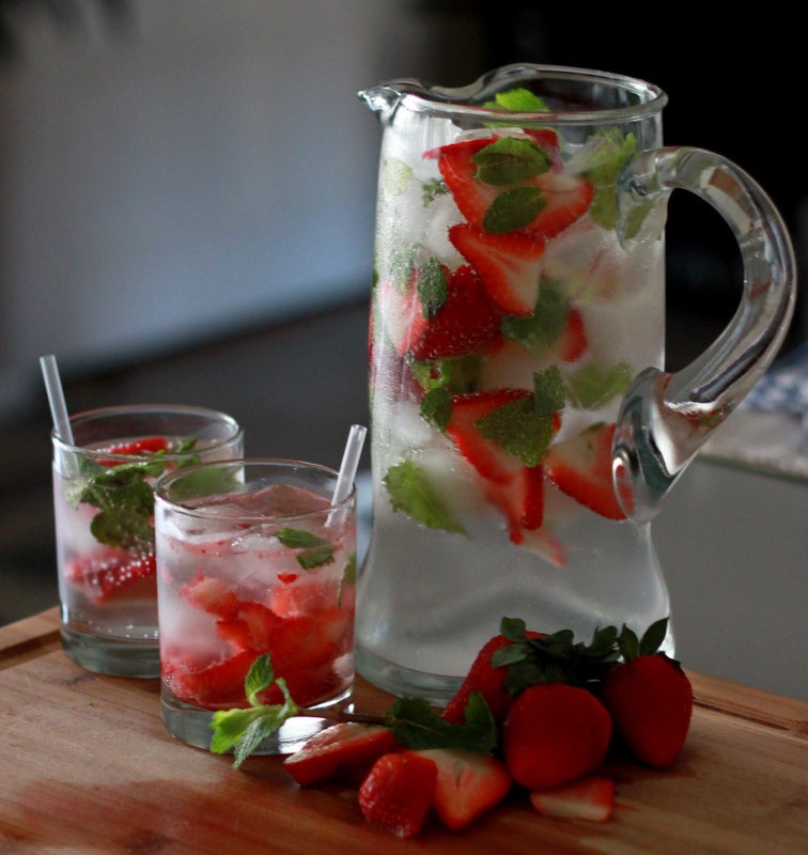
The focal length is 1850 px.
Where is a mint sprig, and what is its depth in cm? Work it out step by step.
Location: (253, 717)
Edge pixels: (221, 754), (278, 677)
Span in pixels = √((278 - 221)² + (754 - 677)²) = 96 px
True span ≈ 3.3 cm
Distance = focal length × true span / span in pixels = 1850 × 3.3 / 96 = 63.6 cm
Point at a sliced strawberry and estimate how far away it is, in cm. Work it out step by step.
Location: (340, 752)
Edge pixels: (286, 770), (392, 735)
Span in pixels = √((392 - 286)² + (770 - 735)²) = 112 px
True span ≈ 3.8 cm
Distance = focal length × true span / span in pixels = 1850 × 3.8 / 112 = 62.8 cm
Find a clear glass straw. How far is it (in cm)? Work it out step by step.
Location: (56, 399)
Edge pixels: (46, 356), (68, 445)
Span in pixels = √((68 - 46)² + (445 - 356)²) = 92 px
True span ≈ 3.7 cm
Distance = focal length × true span / span in pixels = 1850 × 3.7 / 92 = 74.4 cm
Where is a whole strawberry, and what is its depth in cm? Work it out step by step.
Location: (649, 698)
Edge pixels: (626, 626), (659, 767)
Span in pixels = √((659 - 626)² + (767 - 626)²) = 145 px
True span ≈ 5.1 cm
Distance = focal length × true span / span in pixels = 1850 × 5.1 / 145 = 65.1 cm
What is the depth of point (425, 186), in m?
0.67
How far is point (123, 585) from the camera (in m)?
0.72
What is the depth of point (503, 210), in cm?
65.4
